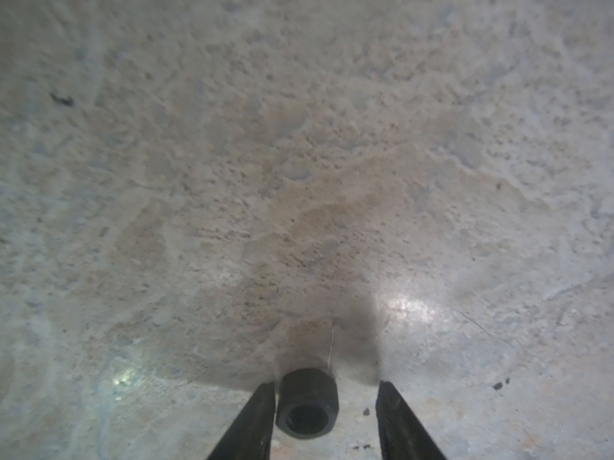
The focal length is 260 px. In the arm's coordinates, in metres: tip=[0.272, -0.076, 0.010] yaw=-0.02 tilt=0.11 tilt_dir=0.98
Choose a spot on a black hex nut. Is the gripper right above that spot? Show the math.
Black hex nut: pixel (307, 403)
Spot straight below the gripper: (324, 396)
Error right in the image ≈ -0.006 m
Error up in the image ≈ 0.005 m, after correcting for the viewing angle (in raw pixels, the point is below the landing spot)
Image right, in the arm's axes = (cos(yaw), sin(yaw)) = (cos(-0.02), sin(-0.02)) = (1.000, -0.020)
Image up, in the arm's axes = (-sin(yaw), cos(yaw)) = (0.020, 1.000)
Move = error right × image right + error up × image up = -0.006 × (1.000, -0.020) + 0.005 × (0.020, 1.000) = (-0.006, 0.005) m
Goal = tip + move = (0.272, -0.076) + (-0.006, 0.005) = (0.266, -0.071) m
Distance to move = √((-0.006)² + 0.005²) = 0.008 m
Lined up (within 0.02 m)? 0.008 < 0.02, so yes
